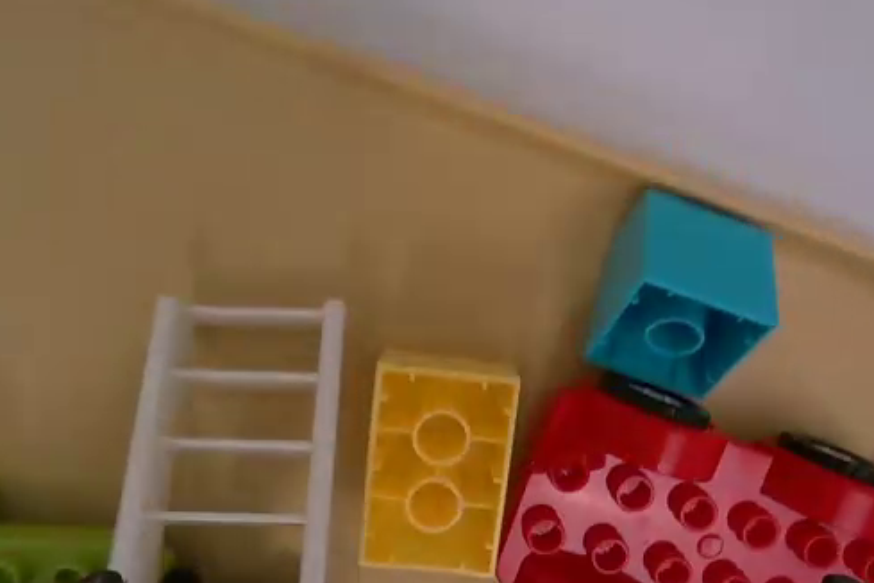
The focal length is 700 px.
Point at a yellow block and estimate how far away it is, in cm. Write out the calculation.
Pixel: (437, 467)
Edges: (427, 570), (449, 362)
Size in pixels = √((449 - 427)² + (570 - 362)²) = 209 px
Real size ≈ 5.0 cm
Distance from the camera = focal length · real size / size in pixels = 700 · 5.0 / 209 = 16.7 cm
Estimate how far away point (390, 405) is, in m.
0.161
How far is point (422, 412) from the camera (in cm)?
16.0
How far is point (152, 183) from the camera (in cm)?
17.0
